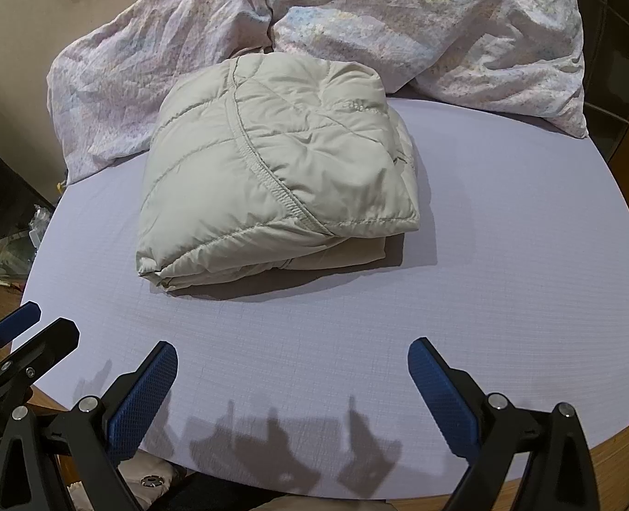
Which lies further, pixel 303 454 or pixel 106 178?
pixel 106 178

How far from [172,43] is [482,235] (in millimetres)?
540

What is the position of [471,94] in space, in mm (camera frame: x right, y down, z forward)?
(255, -256, 352)

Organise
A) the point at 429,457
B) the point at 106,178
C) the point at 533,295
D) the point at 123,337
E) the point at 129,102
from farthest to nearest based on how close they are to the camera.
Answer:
the point at 106,178 > the point at 129,102 > the point at 123,337 > the point at 533,295 > the point at 429,457

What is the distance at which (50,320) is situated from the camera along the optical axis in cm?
32.0

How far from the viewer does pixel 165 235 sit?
23.8cm

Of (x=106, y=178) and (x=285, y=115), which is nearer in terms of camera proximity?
(x=285, y=115)

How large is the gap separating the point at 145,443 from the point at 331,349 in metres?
0.237

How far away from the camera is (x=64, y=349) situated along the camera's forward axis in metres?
0.099

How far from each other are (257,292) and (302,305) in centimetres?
5.0

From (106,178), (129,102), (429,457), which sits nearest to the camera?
(429,457)

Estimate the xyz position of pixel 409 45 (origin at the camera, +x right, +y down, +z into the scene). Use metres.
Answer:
(0.147, -0.307, 0.320)

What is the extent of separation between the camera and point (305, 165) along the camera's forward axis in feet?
0.721

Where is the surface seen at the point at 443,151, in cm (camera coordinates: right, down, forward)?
(17.8, -14.2, 34.6)

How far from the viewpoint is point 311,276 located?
0.293 m

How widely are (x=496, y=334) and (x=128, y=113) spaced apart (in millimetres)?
669

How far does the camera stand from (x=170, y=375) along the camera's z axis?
3.84 inches

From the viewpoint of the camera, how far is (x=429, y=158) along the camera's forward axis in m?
0.343

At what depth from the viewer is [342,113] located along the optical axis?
0.804 feet

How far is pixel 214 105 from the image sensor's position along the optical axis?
27.4 centimetres

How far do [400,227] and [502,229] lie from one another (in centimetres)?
15.5

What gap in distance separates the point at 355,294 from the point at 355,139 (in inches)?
5.72

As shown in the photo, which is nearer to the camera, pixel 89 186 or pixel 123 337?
pixel 123 337
